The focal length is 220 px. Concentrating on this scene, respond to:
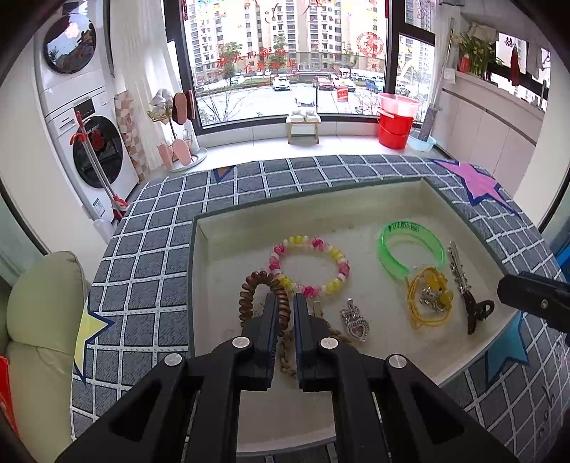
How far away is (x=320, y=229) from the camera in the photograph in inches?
9.13

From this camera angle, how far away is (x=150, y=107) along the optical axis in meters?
1.195

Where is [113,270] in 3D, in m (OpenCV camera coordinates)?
(-0.216, 0.033, 0.209)

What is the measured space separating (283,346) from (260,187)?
21.5cm

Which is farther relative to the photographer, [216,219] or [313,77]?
[313,77]

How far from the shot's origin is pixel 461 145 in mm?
1297

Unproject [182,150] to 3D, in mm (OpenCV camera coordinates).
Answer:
(-792, -701, 1421)

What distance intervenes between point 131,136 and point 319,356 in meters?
1.855

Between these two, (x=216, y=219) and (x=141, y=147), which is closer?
(x=216, y=219)

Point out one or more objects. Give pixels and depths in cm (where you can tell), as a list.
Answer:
- brown spiral hair tie [250,290]
- shallow tray [213,257]: 21.5 cm

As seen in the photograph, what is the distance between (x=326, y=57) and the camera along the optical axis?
1.318m

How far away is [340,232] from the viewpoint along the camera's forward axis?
0.229 metres

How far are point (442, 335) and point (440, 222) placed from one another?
6.02 inches

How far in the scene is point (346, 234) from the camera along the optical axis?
22.6 cm

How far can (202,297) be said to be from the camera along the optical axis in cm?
17.4

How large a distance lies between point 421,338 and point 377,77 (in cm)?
215.5

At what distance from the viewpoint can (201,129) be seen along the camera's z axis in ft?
5.416

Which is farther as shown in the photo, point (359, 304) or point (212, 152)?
point (212, 152)
